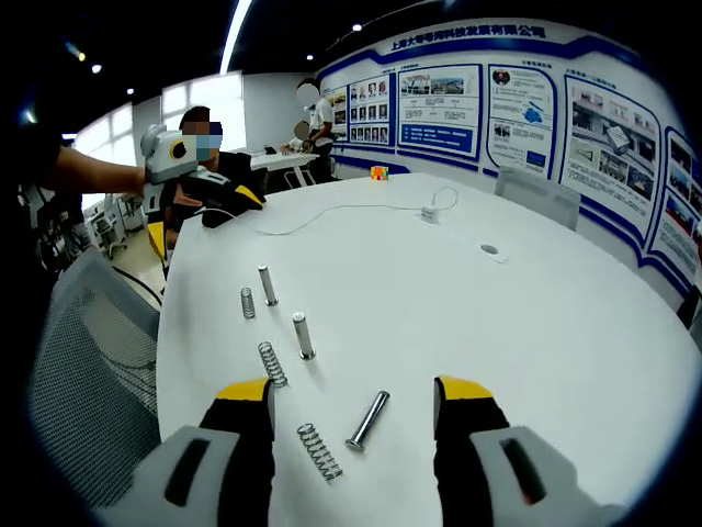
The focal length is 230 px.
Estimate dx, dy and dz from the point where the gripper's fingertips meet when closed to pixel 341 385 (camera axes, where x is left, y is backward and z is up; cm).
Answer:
(1.7, -7.4, -4.5)

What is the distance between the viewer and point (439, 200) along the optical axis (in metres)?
0.70

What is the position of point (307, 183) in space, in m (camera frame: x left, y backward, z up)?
(0.525, -2.394, 0.972)

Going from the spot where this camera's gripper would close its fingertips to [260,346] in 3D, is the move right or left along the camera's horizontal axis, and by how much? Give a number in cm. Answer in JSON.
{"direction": "left", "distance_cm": 10.4}

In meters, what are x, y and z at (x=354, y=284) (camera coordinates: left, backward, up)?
(0.001, -0.330, -0.018)

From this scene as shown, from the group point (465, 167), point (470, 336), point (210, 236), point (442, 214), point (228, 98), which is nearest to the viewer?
point (470, 336)

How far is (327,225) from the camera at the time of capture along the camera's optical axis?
0.51 metres

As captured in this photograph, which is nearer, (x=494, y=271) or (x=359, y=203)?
(x=494, y=271)

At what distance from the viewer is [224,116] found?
3124mm

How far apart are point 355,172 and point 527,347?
3867 millimetres

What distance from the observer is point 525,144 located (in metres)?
1.35

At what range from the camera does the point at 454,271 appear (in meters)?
0.36

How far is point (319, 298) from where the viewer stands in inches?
12.08

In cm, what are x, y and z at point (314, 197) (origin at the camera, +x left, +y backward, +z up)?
(13.4, -72.1, 24.4)

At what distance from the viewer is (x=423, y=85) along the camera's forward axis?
1.89m

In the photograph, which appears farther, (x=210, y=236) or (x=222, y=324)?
(x=210, y=236)

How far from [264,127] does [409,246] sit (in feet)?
15.22

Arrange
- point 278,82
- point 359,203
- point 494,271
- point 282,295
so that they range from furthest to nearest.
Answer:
1. point 278,82
2. point 359,203
3. point 494,271
4. point 282,295

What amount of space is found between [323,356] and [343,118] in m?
4.13

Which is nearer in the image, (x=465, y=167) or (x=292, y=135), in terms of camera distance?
(x=465, y=167)

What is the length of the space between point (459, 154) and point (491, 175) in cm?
42.7

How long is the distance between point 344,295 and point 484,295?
20.4 centimetres

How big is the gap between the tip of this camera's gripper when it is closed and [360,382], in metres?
0.09

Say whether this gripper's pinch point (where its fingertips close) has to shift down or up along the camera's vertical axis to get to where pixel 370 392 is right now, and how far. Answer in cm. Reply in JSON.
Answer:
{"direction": "down", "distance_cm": 4.9}

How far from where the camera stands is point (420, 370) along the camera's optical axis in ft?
0.69

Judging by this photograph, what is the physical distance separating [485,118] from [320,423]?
95.37 inches

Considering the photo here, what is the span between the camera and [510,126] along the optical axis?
138.5 centimetres
